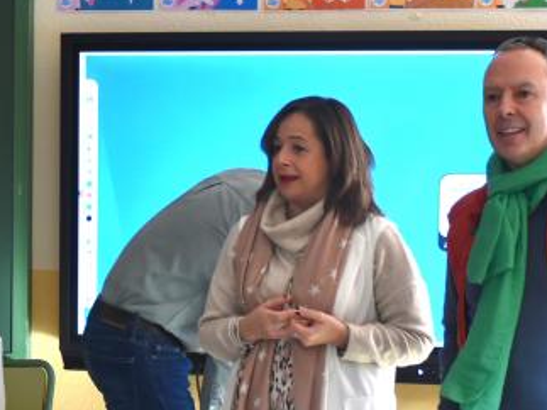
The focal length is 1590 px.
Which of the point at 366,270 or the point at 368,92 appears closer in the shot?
the point at 366,270

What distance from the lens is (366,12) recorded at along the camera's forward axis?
14.7 ft

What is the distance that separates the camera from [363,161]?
320cm

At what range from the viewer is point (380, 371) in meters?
3.12

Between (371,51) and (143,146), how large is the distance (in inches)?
27.1

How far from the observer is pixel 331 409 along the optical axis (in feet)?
10.1

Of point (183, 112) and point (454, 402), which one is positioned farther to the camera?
point (183, 112)

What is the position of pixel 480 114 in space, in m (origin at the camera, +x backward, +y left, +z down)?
(-4.39, -0.56, -0.24)

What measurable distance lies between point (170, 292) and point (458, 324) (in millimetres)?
832

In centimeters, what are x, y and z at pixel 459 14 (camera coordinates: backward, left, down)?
(-445, -51, -52)

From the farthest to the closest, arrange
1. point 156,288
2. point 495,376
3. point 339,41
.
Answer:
point 339,41 → point 156,288 → point 495,376

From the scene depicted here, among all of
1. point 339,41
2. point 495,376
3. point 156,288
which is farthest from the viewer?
point 339,41

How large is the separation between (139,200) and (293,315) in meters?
1.52

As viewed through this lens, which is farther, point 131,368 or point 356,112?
point 356,112

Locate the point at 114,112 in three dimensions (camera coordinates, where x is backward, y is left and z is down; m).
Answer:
(-4.51, 0.45, -0.26)

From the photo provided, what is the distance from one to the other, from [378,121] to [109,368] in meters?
1.18

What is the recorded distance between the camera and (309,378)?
10.1 feet

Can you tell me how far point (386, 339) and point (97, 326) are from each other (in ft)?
2.93

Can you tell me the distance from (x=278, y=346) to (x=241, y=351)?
3.6 inches

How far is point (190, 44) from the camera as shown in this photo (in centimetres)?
446

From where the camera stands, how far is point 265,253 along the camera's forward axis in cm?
321

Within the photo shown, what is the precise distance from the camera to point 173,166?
4503 mm

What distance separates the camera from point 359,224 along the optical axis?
3.14m
